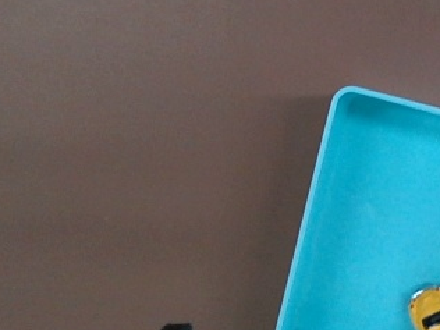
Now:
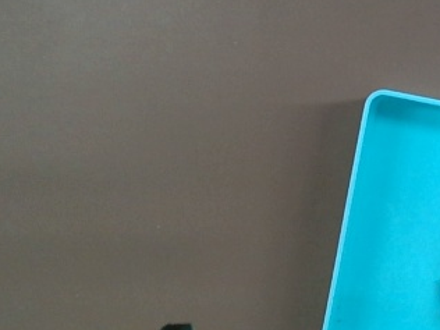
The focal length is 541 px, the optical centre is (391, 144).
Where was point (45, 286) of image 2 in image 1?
out of view
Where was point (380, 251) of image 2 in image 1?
[344, 258]
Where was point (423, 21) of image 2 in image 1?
[404, 16]
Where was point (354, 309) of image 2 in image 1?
[312, 318]
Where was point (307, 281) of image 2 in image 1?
[263, 286]
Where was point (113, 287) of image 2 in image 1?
[54, 280]
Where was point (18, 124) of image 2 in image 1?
out of view
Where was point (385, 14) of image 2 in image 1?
[363, 6]
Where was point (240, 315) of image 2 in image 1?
[190, 318]
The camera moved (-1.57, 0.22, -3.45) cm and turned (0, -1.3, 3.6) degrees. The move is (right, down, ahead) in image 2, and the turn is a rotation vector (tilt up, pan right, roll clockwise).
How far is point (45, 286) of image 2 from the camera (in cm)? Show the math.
In image 1: out of view, so can't triangulate
Depth by eye ≈ 55.8 cm
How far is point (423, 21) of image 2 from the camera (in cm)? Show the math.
In image 1: (404, 16)
Lens distortion: small
Without the rotation = (404, 16) rotated by (0, 1.3, -3.6) degrees = (408, 15)
Shift in x = 408 − 423 = -15 px
Pixels from centre = 408 − 391 = 17 px
Depth = (focal length × move right − pixels from centre × move ahead) ÷ shift = (541 × (-1.57) − 17 × (-3.45)) ÷ (-15) = (-849.37 − (-58.65)) ÷ (-15) = -790.72 ÷ (-15) = 52.7 cm
